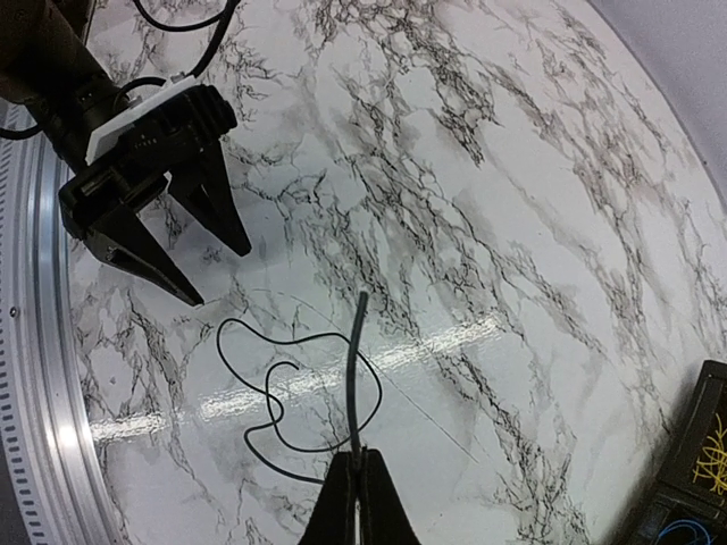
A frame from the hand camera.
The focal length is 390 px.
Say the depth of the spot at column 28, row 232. 12 inches
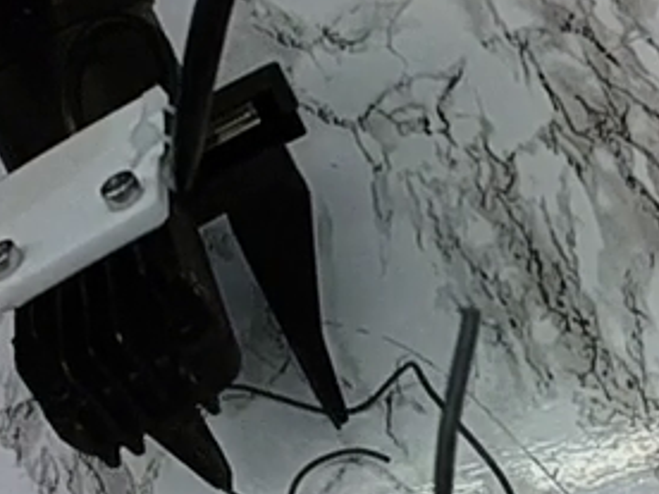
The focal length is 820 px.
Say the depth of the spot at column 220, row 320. 5 inches
